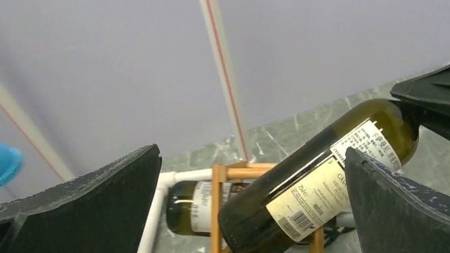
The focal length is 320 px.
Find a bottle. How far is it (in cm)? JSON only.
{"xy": [296, 196], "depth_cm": 29.4}
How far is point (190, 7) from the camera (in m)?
0.613
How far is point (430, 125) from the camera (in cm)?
31.6
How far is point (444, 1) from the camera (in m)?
0.801
